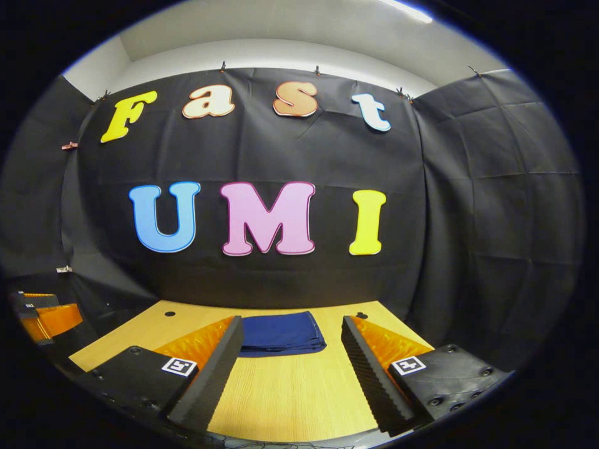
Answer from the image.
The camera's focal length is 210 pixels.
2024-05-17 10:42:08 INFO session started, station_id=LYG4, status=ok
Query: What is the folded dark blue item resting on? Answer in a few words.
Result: On the light wooden table.
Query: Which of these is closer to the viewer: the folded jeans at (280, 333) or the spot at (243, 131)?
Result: the folded jeans at (280, 333)
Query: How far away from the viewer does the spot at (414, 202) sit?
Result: 0.883 meters
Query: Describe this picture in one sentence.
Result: A fisheye view shows a gripper's two dark, ridged fingers over a light wooden table with a folded navy cloth item on it, in front of a black curtain with colourful letters spelling "Fast UMI".
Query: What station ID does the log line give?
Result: The log line gives the station ID as LYG4.
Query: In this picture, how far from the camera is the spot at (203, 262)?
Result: 0.718 meters
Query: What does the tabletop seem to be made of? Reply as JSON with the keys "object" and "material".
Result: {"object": "tabletop", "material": "wood or wood-look board"}
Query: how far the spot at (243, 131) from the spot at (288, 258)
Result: 0.607 meters
